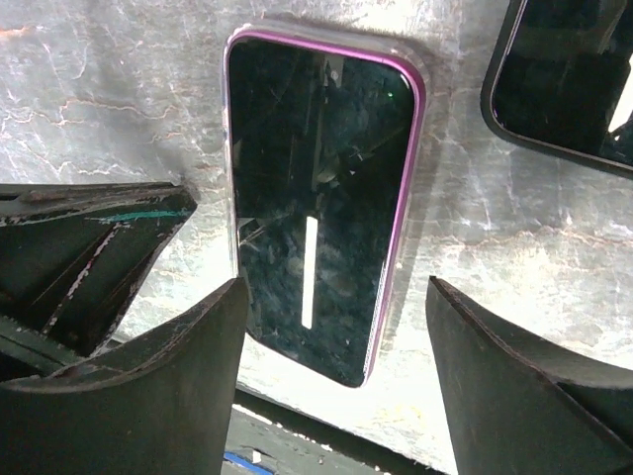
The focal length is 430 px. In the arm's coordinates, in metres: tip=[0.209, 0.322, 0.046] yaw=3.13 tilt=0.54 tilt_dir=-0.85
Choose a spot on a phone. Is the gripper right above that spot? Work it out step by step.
Phone: at (324, 88)
Spot straight below the gripper: (352, 265)
Offset right in the picture ≈ -0.009 m
Offset up in the picture ≈ 0.064 m
Picture right, in the arm's axes = (cos(yaw), sin(yaw)) = (cos(3.13), sin(3.13)) = (-1.000, 0.012)
Picture up, in the arm's axes = (-sin(yaw), cos(yaw)) = (-0.012, -1.000)
Move = offset right × picture right + offset up × picture up = -0.009 × (-1.000, 0.012) + 0.064 × (-0.012, -1.000) = (0.008, -0.064) m
New position = tip + move = (0.209, 0.322) + (0.008, -0.064) = (0.217, 0.258) m
Distance to move = √(0.008² + (-0.064)²) = 0.064 m
Lined up (within 0.02 m)? 0.064 ≥ 0.02, so no
